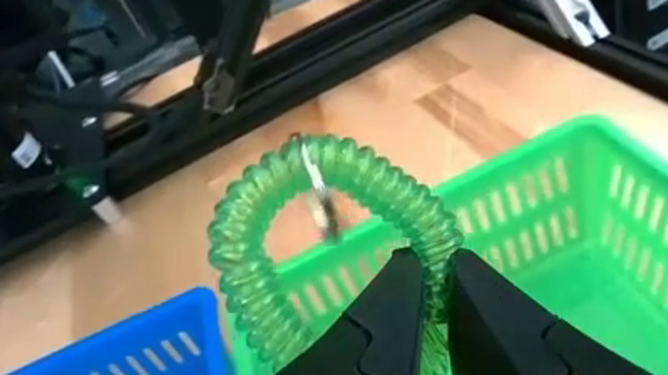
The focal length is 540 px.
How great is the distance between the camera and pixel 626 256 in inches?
7.76

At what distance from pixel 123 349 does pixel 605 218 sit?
0.617 ft

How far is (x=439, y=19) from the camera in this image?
39.9 centimetres

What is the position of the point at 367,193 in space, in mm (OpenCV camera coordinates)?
(7, 1, 118)

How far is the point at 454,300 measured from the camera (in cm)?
9.0

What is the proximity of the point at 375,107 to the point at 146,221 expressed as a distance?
16.3 centimetres

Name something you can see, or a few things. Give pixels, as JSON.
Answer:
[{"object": "green keychain", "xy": [330, 213]}]

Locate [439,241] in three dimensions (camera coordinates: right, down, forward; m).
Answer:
(0.022, 0.011, 0.109)

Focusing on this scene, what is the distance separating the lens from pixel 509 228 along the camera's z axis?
207 millimetres

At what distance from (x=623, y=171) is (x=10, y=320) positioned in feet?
1.086

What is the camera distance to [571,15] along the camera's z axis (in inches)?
12.82

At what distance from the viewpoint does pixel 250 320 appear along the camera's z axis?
0.401 ft

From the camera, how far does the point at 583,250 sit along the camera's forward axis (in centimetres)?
21.4

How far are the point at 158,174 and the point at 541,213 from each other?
0.871 feet

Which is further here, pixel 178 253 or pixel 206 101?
pixel 206 101

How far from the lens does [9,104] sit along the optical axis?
0.337 metres

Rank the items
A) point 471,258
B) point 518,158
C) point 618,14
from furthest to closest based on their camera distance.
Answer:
point 618,14, point 518,158, point 471,258

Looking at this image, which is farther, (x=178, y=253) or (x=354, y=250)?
(x=178, y=253)
